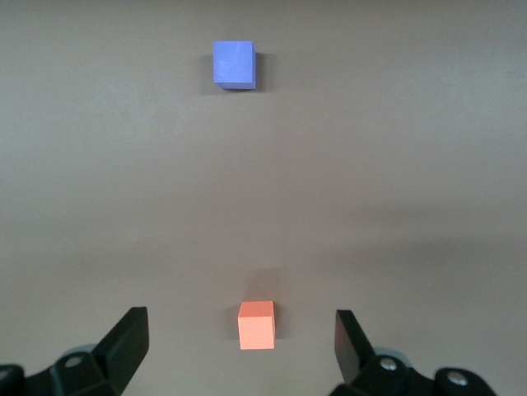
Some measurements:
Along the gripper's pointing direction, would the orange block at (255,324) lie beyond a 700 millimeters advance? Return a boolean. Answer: False
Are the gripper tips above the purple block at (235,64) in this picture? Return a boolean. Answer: False
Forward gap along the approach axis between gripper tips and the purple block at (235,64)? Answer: 346 millimeters
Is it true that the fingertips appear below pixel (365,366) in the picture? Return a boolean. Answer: False
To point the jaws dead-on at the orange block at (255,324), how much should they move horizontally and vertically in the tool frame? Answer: Left: 3 millimeters, then down: 207 millimeters
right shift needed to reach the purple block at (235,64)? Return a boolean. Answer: False
